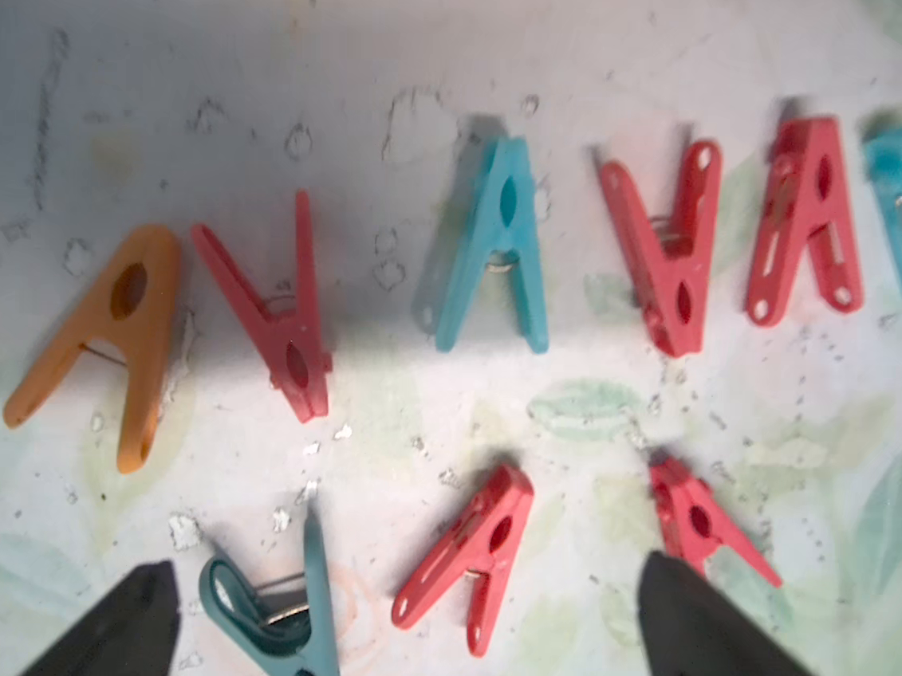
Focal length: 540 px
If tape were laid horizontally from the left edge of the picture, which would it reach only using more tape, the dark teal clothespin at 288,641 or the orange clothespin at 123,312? the dark teal clothespin
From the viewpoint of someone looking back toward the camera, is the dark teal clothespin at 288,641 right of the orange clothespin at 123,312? no
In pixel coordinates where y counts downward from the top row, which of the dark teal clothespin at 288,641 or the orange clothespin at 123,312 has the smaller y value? the orange clothespin
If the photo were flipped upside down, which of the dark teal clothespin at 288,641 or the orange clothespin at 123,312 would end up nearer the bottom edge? the orange clothespin
